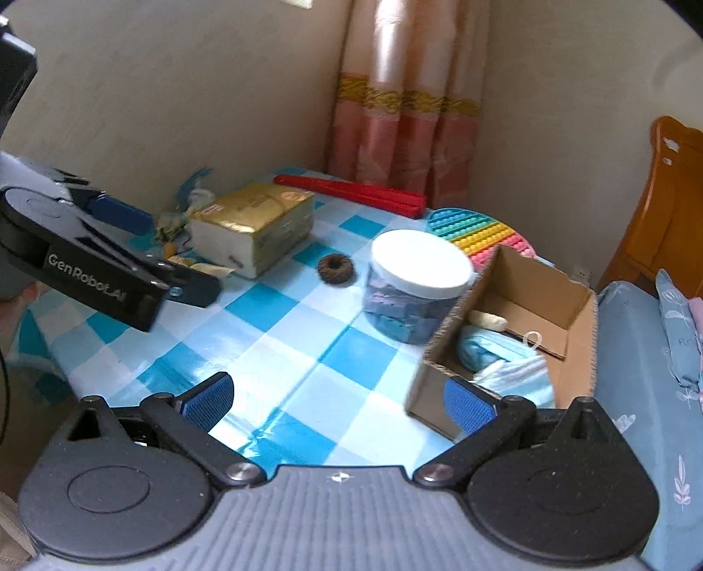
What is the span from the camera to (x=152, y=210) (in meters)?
0.415

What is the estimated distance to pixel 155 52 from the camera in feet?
0.902

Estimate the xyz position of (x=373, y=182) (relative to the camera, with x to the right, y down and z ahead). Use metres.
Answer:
(0.071, -0.257, 0.670)

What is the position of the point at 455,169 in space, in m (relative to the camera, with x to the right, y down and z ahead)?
(0.386, -0.444, 0.989)

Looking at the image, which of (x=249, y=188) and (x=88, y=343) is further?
(x=249, y=188)

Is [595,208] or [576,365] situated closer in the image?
[576,365]

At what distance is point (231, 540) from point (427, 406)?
0.212m

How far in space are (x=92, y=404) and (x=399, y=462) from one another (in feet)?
0.668

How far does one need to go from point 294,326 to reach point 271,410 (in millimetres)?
94

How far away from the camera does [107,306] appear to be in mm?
102

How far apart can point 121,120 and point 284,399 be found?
15.16 inches

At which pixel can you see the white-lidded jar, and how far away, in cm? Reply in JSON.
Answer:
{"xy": [418, 286], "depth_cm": 27.0}

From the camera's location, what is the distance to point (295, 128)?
621 millimetres

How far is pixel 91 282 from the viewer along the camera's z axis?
95 mm

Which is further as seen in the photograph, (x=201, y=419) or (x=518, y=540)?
(x=201, y=419)

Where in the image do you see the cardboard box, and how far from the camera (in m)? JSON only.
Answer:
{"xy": [571, 308], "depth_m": 0.325}

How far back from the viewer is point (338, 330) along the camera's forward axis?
0.313m

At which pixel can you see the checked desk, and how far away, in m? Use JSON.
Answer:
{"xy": [281, 347], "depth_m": 0.287}

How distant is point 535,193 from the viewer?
0.991 m

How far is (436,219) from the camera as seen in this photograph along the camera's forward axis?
0.516m
